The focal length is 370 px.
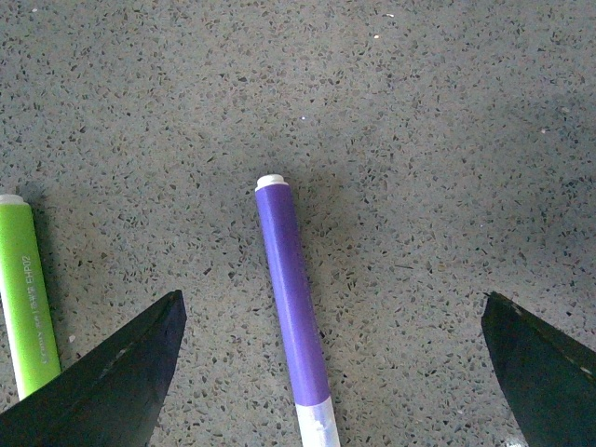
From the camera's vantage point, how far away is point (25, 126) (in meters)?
0.177

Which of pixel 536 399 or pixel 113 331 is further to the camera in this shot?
pixel 113 331

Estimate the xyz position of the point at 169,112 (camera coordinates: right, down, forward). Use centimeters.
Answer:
(-6.2, -5.6, 17.8)

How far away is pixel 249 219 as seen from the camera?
171 mm

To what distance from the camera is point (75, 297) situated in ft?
0.539

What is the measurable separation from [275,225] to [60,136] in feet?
0.374

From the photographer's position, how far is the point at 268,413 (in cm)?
15.8

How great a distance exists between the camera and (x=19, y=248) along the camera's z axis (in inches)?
6.14

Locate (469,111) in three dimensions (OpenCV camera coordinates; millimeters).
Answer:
(84, -57, 180)

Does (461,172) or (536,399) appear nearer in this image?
(536,399)

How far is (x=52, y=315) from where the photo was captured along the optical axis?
0.534ft

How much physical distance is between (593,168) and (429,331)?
112 mm

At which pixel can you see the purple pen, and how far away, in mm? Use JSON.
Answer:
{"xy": [293, 308], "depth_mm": 153}

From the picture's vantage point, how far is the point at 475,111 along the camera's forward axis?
0.180 m

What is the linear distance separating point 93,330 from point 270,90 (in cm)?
13.7

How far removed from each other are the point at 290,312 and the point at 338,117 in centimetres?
9.4

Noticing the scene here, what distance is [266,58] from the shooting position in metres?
0.183
